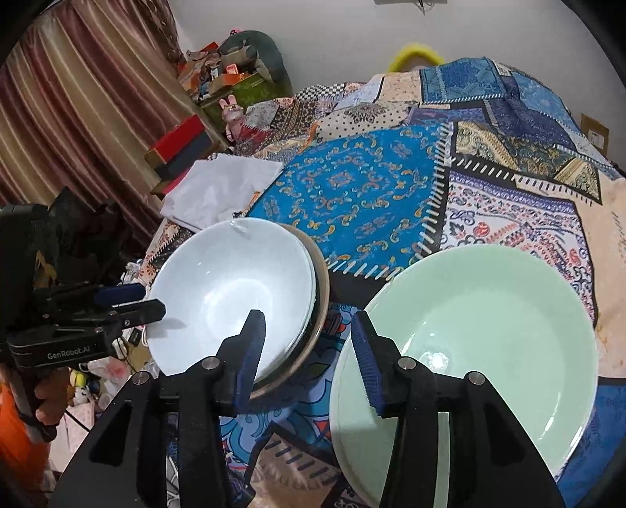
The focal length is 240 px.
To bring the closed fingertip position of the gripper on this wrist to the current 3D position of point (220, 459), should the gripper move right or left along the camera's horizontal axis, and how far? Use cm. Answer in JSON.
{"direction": "left", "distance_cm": 2.2}

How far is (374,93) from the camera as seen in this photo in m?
0.590

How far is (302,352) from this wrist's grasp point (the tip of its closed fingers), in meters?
0.022

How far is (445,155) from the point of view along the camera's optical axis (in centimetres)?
23.0

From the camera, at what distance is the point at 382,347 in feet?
0.281

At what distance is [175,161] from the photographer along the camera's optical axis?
33.67 inches

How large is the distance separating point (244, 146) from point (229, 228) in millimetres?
819

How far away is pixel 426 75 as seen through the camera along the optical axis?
1.701 feet

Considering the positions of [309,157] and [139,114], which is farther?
[139,114]

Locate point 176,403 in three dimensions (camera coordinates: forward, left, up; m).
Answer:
(0.062, 0.043, -0.048)

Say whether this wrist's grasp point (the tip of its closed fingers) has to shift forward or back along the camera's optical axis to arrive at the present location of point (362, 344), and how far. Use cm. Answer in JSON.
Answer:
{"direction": "back", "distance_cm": 3.4}

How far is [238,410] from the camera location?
0.063 meters

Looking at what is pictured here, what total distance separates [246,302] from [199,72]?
1.875 metres

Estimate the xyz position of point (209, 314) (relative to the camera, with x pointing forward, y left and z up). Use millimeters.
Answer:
(202, 87, -49)

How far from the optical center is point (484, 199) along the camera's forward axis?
185 millimetres

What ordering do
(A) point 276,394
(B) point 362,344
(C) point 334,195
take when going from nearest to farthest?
1. (B) point 362,344
2. (A) point 276,394
3. (C) point 334,195

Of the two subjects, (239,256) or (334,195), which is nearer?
(239,256)

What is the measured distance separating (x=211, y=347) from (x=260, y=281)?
0.233ft

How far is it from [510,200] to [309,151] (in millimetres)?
295

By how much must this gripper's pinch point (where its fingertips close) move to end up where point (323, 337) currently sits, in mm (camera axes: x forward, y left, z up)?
(54, -12, -24)

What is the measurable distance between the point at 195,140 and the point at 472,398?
1.167 m

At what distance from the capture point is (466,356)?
0.121 m

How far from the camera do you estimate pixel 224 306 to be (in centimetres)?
20.3

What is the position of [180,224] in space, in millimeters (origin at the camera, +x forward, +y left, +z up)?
(681, 395, 109)

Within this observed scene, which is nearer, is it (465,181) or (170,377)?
(170,377)

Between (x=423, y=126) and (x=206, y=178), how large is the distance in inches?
26.27

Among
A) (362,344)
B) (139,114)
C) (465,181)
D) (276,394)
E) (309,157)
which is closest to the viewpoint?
(362,344)
